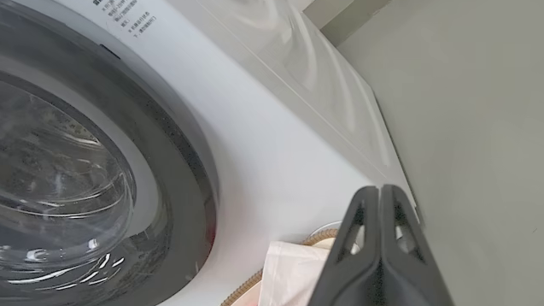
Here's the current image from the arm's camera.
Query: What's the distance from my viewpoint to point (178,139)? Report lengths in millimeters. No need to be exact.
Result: 465 millimeters
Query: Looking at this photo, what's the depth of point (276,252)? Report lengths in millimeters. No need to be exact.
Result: 596 millimeters
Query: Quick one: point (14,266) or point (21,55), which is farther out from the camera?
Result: Point (14,266)
